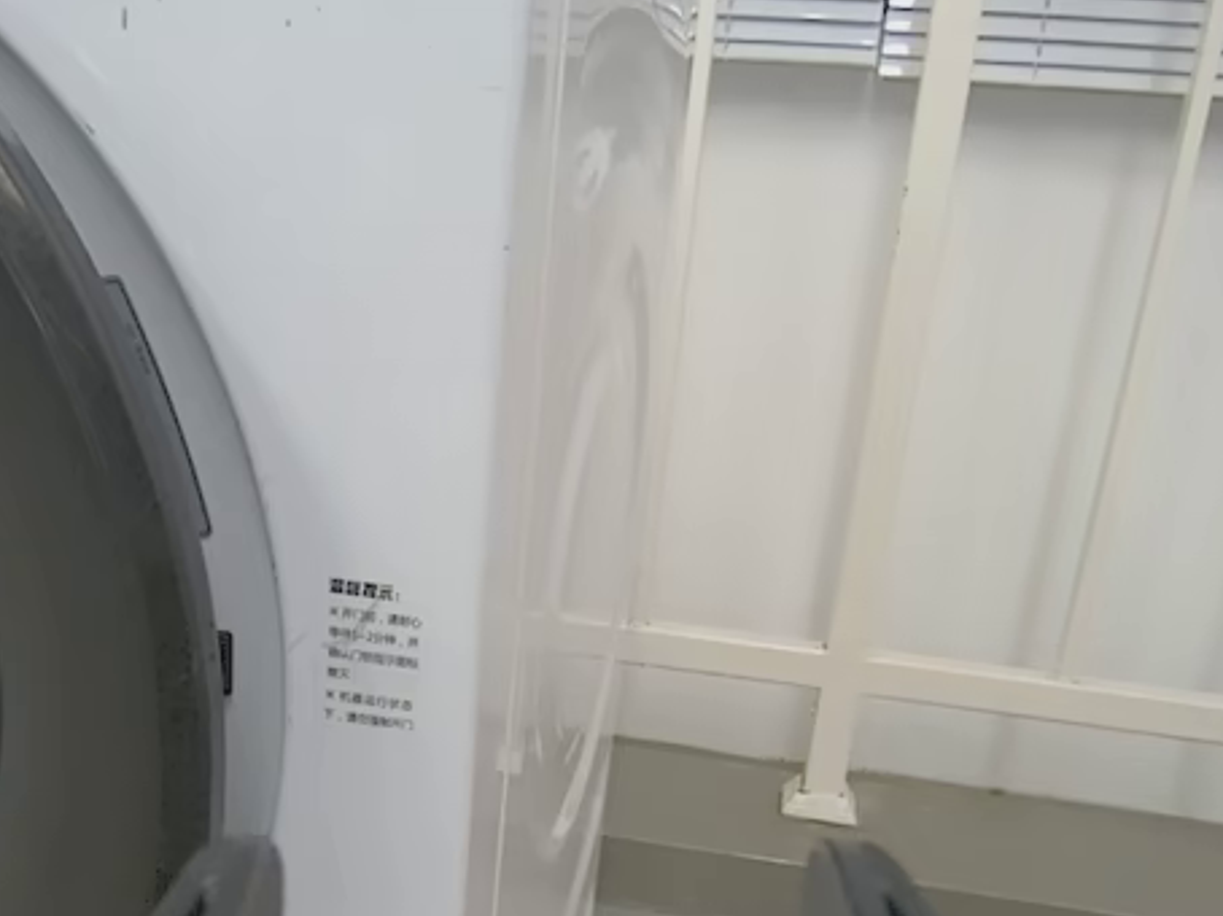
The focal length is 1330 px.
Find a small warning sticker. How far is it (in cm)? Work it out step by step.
Position in the image: (375, 639)
Edge pixels: (368, 729), (377, 584)
Size in the image = √((377 − 368)² + (729 − 584)²) = 145 px
Actual size ≈ 4.4 cm
Depth = focal length × actual size / size in the image = 1330 × 4.4 / 145 = 40.4 cm
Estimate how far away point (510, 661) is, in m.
0.419
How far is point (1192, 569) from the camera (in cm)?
117.5
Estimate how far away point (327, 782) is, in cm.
40.6
